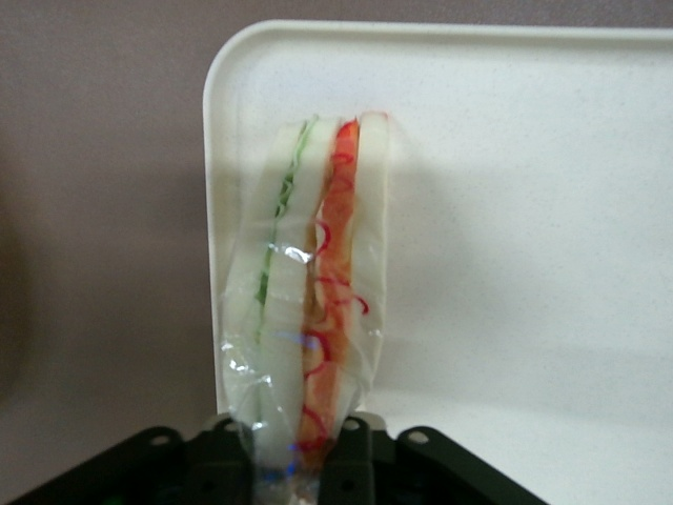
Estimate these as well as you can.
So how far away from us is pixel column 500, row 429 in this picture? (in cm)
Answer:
around 20.8 centimeters
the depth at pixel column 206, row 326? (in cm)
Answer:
around 22.9 centimeters
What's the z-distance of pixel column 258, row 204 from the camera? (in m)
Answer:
around 0.138 meters
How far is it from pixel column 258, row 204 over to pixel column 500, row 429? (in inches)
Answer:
around 6.6 inches
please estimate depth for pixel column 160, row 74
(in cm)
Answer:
around 19.0 centimeters
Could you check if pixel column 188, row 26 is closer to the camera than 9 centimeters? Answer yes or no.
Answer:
no
